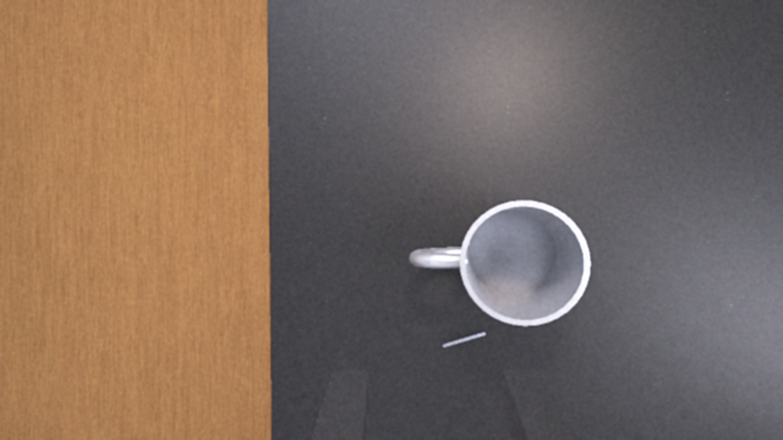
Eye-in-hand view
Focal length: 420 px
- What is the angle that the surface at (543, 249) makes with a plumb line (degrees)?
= 90
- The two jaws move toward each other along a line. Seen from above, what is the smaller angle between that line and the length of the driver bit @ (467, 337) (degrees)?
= 19
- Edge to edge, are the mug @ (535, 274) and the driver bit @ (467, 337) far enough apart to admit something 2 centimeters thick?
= yep
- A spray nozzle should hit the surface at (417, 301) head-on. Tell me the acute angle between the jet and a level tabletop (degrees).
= 90
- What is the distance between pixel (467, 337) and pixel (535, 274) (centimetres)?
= 7
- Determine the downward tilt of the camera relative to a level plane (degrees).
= 79
